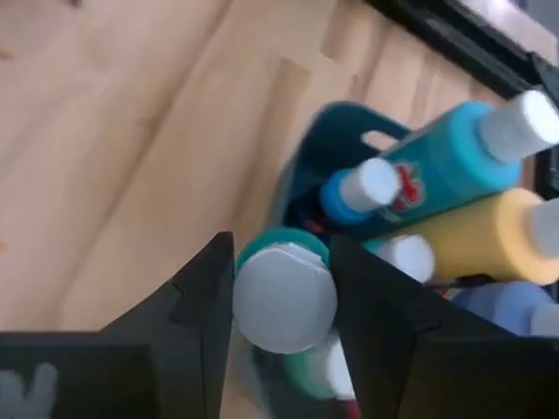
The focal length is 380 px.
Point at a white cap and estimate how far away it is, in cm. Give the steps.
Position in the image: (521, 128)
Edge pixels: (508, 101), (534, 152)
Size in pixels = √((534 - 508)² + (152 - 101)²) = 57 px
True size ≈ 2.6 cm
Depth = focal length × true size / size in pixels = 380 × 2.6 / 57 = 17.3 cm
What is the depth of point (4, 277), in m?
0.215
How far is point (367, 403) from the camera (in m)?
0.078
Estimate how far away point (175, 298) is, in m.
0.069
